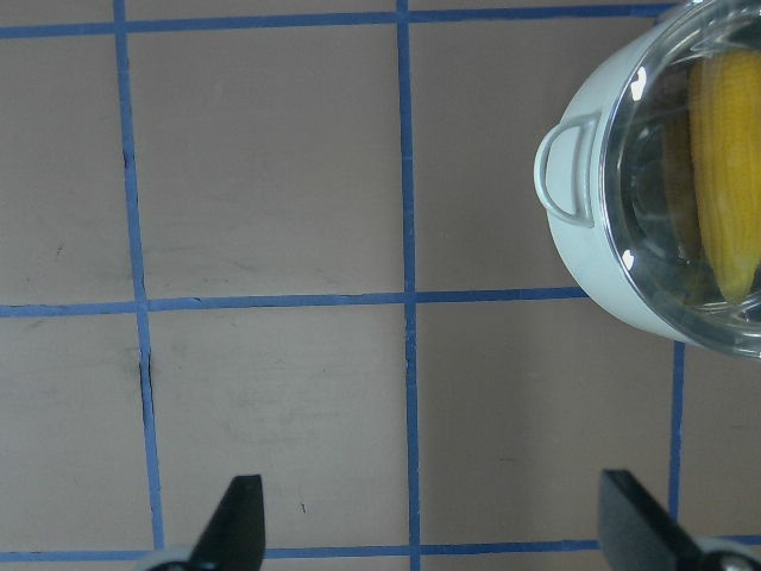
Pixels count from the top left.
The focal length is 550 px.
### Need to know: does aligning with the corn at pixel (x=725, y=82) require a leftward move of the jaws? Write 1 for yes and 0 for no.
0

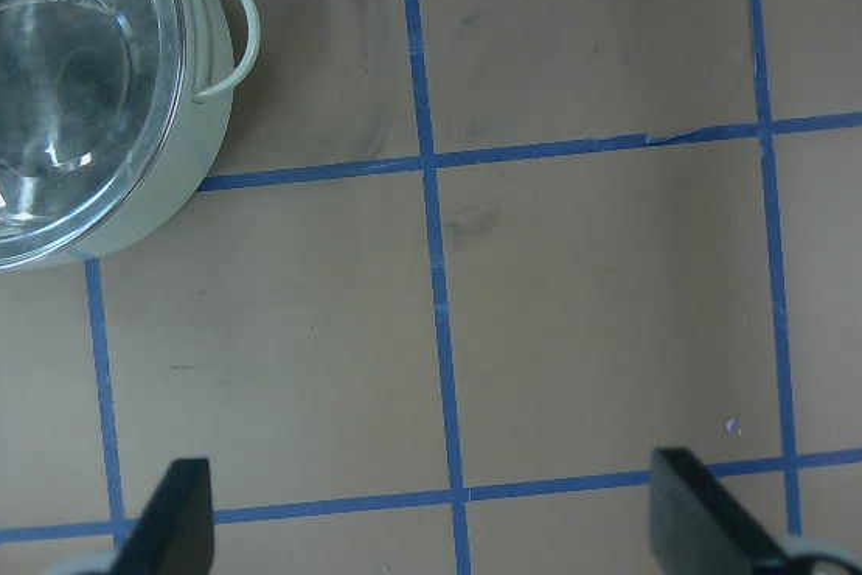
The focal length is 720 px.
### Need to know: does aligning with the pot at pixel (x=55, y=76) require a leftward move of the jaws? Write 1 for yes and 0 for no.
1

